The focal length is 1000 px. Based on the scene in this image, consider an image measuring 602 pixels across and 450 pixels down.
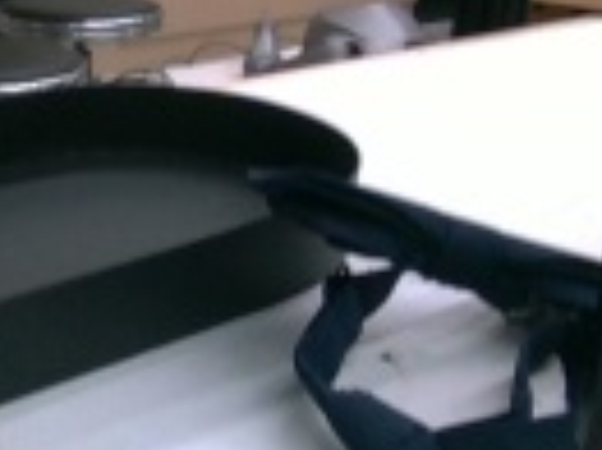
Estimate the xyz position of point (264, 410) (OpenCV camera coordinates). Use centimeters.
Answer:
(-1.0, 4.7, 25.3)

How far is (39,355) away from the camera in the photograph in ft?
0.803

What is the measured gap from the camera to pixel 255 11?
337.3 centimetres

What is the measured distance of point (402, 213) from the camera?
26.9 cm

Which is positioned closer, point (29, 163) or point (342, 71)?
point (29, 163)

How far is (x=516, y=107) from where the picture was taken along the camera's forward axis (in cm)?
52.7

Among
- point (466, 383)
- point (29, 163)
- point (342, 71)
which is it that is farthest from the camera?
point (342, 71)

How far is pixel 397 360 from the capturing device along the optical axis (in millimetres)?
283

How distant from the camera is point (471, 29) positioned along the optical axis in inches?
64.94

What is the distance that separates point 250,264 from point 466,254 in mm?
59

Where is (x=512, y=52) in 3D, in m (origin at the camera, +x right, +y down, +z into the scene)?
(0.124, -0.105, 0.644)

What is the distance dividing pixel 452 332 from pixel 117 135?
0.182 m

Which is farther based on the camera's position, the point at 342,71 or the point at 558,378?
the point at 342,71

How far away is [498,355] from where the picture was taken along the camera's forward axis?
0.950 feet

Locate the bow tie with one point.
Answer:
[457,346]

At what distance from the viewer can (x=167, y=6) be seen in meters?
3.111

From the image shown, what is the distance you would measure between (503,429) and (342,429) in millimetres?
34

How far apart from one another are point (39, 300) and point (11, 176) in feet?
0.542
